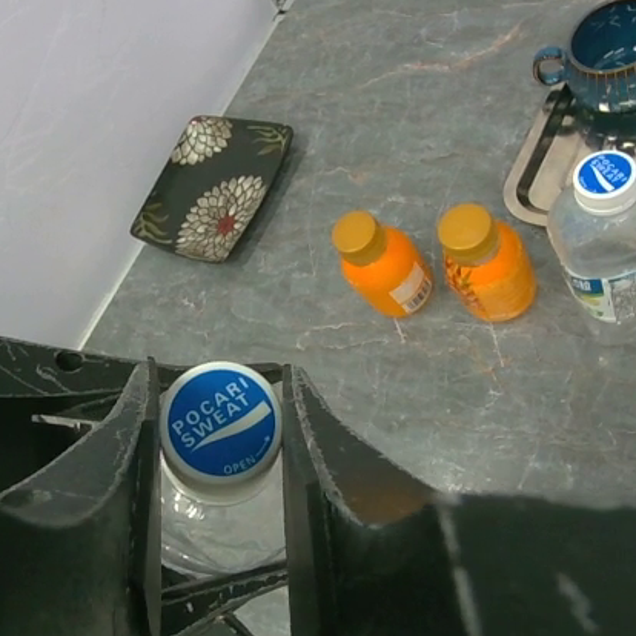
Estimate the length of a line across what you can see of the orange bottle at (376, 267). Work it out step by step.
Physical size ≈ 6.1 cm
Endpoints: (355, 289), (407, 237)
Size in the image = √((407 - 355)² + (289 - 237)²) = 74 px
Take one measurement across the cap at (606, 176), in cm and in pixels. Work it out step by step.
Physical size ≈ 3.3 cm
Endpoints: (606, 151), (606, 214)
Size in the image = 214 - 151 = 63 px
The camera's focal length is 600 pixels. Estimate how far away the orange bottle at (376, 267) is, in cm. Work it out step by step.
Depth = focal length × physical size / size in the image = 600 × 6.1 / 74 = 49.5 cm
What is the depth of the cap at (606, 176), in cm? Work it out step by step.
Depth = focal length × physical size / size in the image = 600 × 3.3 / 63 = 31.4 cm
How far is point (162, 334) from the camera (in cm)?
72.6
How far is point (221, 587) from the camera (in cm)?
18.6
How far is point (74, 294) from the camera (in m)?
0.846
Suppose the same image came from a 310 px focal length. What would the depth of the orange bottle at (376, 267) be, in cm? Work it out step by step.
Depth = focal length × physical size / size in the image = 310 × 6.1 / 74 = 25.6 cm
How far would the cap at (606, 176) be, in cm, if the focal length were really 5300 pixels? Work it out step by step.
Depth = focal length × physical size / size in the image = 5300 × 3.3 / 63 = 277.6 cm
